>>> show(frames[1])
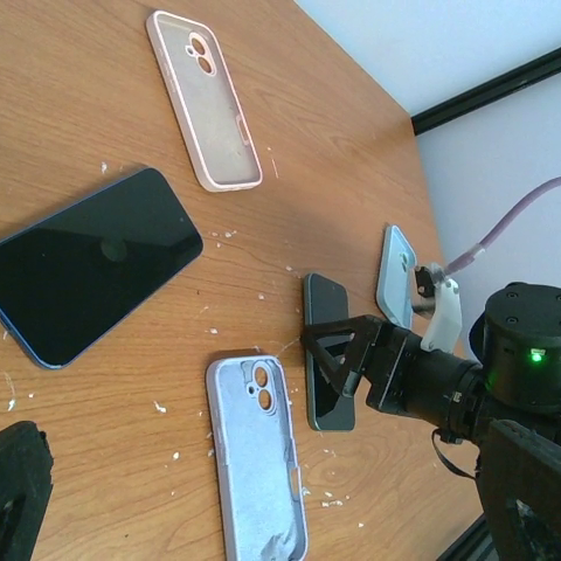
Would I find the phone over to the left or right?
Left.

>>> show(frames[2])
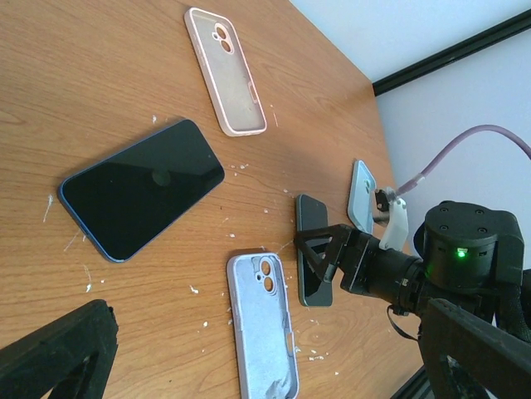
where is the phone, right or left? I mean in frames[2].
Left.

